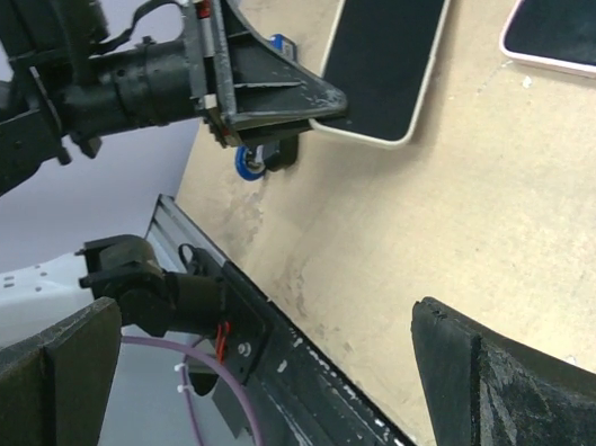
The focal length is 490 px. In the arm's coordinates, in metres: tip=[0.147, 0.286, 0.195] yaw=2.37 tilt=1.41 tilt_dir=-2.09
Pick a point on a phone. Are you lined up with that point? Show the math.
Phone: at (382, 54)
Going straight down, the gripper lands at: (569, 362)
Offset right in the picture ≈ -0.076 m
Offset up in the picture ≈ 0.249 m
Picture right, in the arm's axes = (cos(yaw), sin(yaw)) = (cos(2.37), sin(2.37)) = (-0.717, 0.697)
Picture up, in the arm's axes = (-sin(yaw), cos(yaw)) = (-0.697, -0.717)
Move = offset right · picture right + offset up · picture up = -0.076 · (-0.717, 0.697) + 0.249 · (-0.697, -0.717) = (-0.119, -0.232) m
Target = tip + move = (0.147, 0.286) + (-0.119, -0.232) = (0.028, 0.054) m
Distance to move = √((-0.119)² + (-0.232)²) = 0.261 m
Lined up (within 0.02 m)? 0.261 ≥ 0.02, so no
